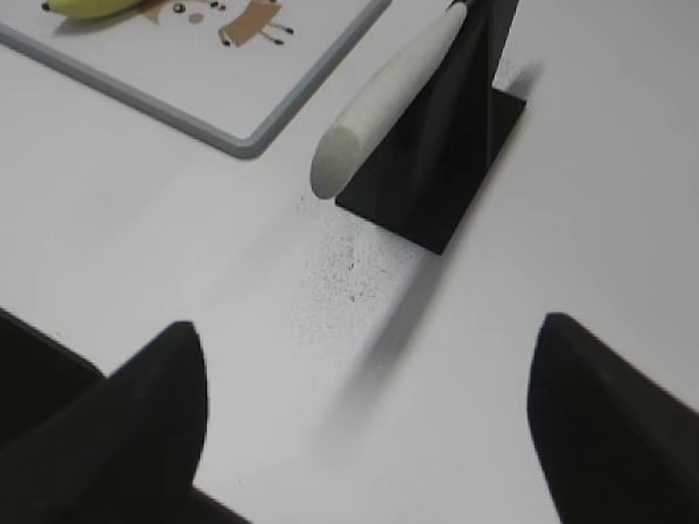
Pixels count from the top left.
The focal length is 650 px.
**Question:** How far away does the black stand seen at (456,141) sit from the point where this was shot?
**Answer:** 16.9 in.

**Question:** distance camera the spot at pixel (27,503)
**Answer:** 2.7 in.

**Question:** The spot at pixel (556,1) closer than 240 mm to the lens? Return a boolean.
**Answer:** False

